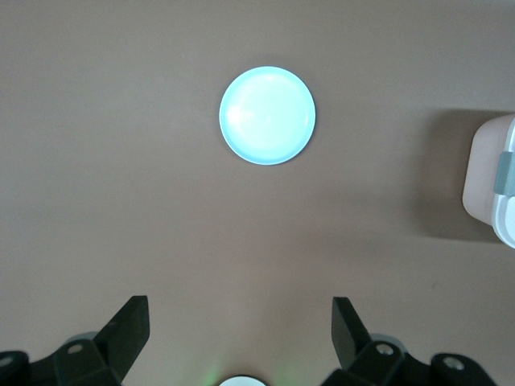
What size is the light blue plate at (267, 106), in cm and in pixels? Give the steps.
Real size: about 18.5 cm
Edge pixels: (267, 67), (267, 164)
Apparent size = 164 - 67 = 97 px
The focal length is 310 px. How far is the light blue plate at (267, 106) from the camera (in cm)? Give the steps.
Depth = focal length * real size / apparent size = 310 * 18.5 / 97 = 59.1 cm
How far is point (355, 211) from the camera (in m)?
0.640
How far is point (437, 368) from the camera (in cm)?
9.4
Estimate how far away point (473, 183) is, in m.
0.573
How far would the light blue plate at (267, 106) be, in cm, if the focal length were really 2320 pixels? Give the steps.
Depth = focal length * real size / apparent size = 2320 * 18.5 / 97 = 442.5 cm
